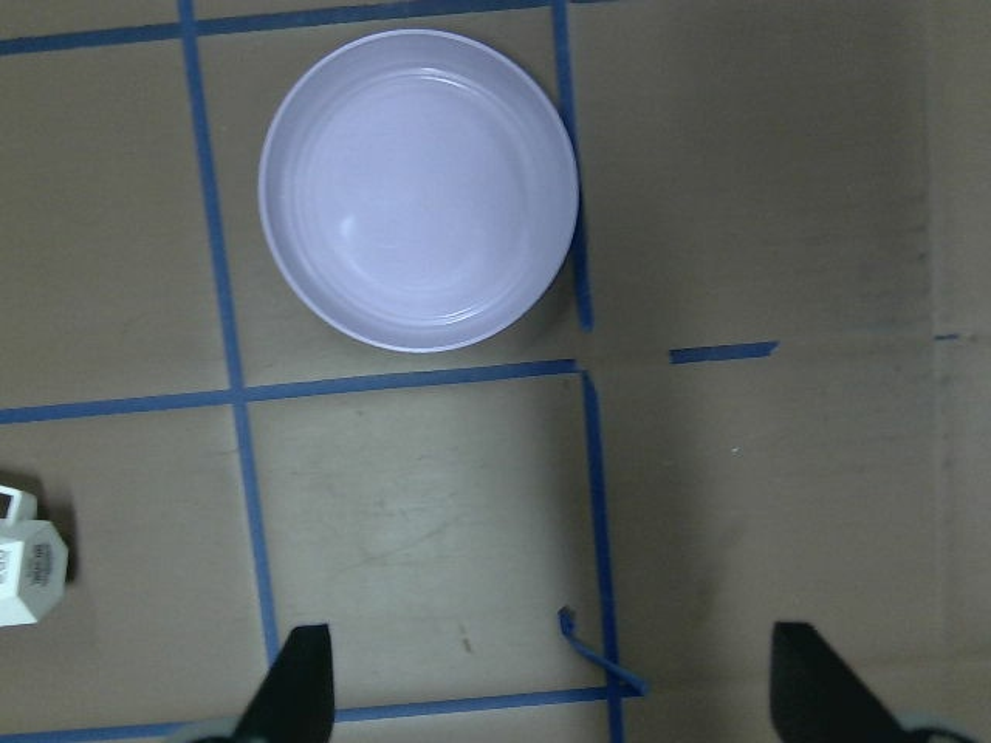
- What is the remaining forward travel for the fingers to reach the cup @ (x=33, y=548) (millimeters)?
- 297 mm.
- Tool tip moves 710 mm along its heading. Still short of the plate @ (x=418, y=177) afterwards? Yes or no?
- No.
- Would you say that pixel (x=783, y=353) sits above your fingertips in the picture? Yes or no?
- Yes.
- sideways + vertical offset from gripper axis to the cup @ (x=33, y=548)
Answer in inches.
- Left 12.4 in; down 3.5 in.
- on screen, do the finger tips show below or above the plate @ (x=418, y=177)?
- Below.
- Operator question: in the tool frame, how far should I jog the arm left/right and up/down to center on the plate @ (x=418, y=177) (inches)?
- Left 2.6 in; up 6.0 in.
